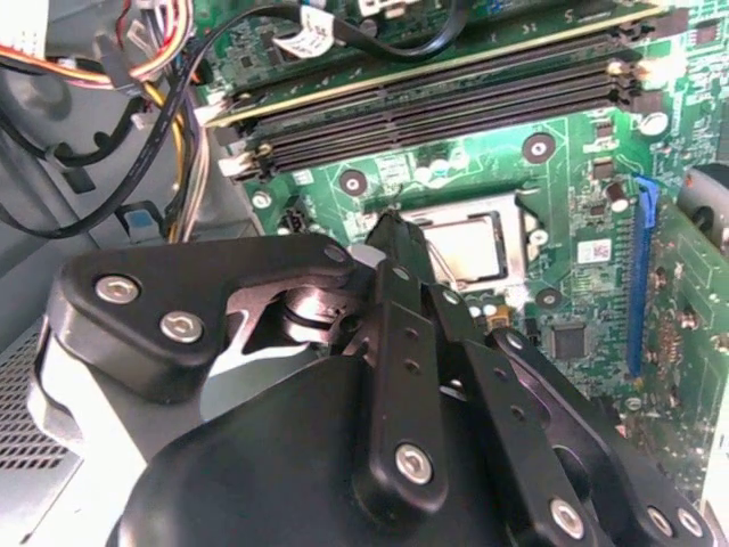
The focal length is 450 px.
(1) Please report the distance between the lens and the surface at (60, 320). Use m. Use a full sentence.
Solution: Seen from the camera, the surface at (60, 320) lies at a depth of 0.068 m.
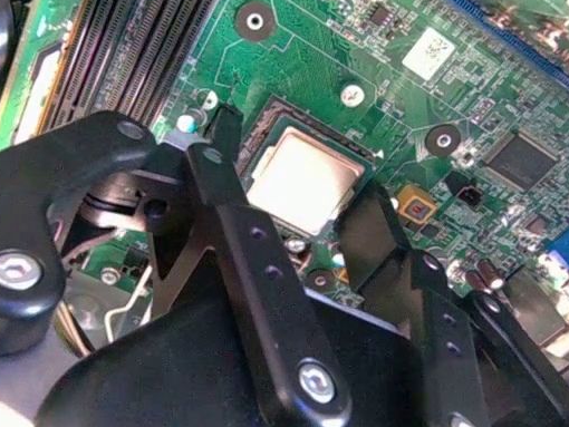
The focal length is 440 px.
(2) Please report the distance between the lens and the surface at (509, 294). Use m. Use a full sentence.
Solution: Seen from the camera, the surface at (509, 294) lies at a depth of 0.185 m.
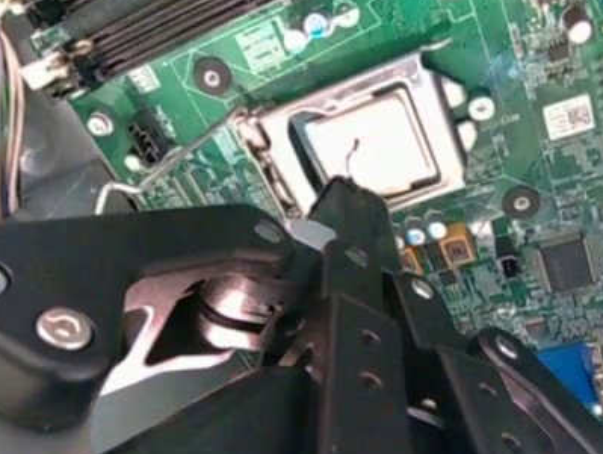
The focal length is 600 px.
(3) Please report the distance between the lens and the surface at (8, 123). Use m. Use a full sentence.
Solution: Seen from the camera, the surface at (8, 123) lies at a depth of 0.201 m.
